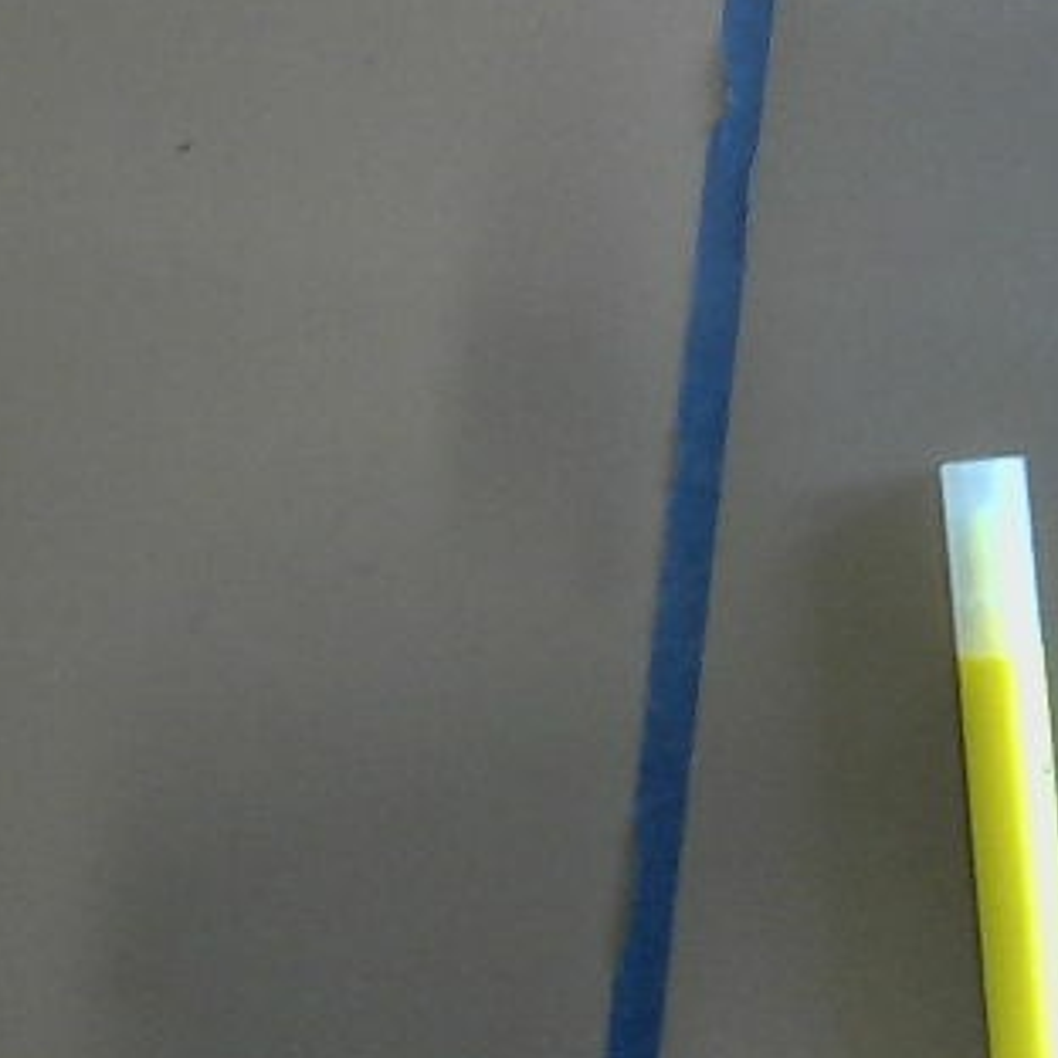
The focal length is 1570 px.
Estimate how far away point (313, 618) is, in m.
0.304
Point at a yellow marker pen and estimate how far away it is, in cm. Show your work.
Location: (1025, 927)
Edge pixels: (970, 809), (1057, 801)
Apparent size = √((1057 − 970)² + (809 − 801)²) = 87 px
Actual size ≈ 1.6 cm
Depth = focal length × actual size / apparent size = 1570 × 1.6 / 87 = 28.9 cm
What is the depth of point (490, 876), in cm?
29.7
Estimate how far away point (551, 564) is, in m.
0.303
